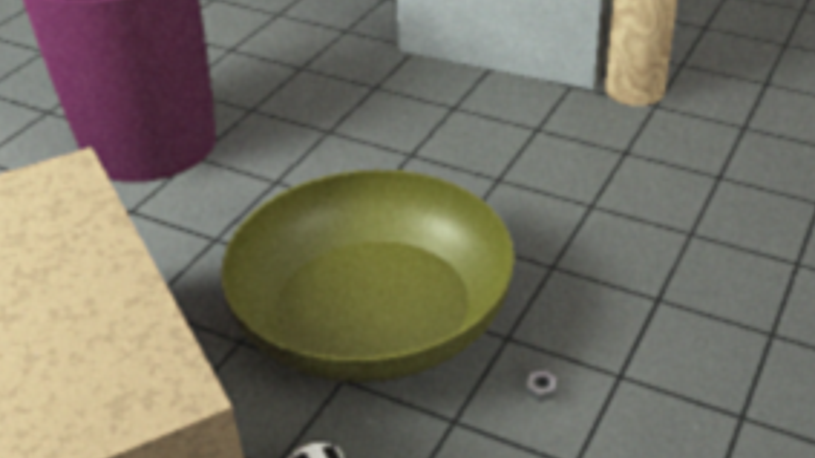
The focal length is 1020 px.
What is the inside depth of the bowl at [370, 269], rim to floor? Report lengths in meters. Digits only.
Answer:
0.024
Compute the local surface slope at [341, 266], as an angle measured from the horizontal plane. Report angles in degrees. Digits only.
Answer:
0
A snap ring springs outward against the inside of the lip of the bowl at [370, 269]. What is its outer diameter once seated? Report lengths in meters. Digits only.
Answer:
0.104
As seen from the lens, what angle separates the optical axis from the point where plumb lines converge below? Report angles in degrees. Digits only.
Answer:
51
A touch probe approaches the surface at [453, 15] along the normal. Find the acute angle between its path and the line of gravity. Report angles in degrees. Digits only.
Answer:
90
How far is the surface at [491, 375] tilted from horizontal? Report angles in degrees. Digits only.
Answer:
0
